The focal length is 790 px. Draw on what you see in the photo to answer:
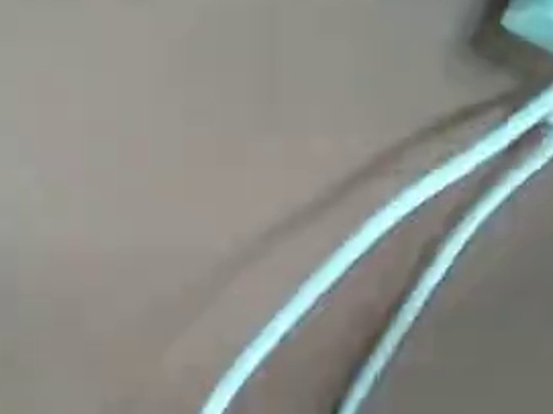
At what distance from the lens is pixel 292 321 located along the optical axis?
0.662ft

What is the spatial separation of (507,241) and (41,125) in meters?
0.119

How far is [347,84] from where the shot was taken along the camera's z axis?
7.70 inches

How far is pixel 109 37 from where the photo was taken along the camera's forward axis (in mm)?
188

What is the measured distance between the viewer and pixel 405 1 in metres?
0.195

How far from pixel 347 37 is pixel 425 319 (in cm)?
7.3

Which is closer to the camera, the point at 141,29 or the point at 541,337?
the point at 141,29

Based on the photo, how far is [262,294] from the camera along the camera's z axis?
200mm

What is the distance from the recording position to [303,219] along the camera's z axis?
19.9cm

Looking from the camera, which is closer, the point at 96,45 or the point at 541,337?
the point at 96,45

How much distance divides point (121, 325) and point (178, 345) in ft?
0.051

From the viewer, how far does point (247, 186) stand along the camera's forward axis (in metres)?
0.196

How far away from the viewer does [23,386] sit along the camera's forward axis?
0.644 ft

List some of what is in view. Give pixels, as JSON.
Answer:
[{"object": "cable", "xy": [366, 233]}]

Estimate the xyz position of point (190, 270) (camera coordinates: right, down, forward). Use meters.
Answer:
(-0.022, 0.016, 0.197)

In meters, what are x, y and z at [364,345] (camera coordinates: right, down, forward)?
(0.023, 0.036, 0.205)

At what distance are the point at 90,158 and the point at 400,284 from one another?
8.3cm
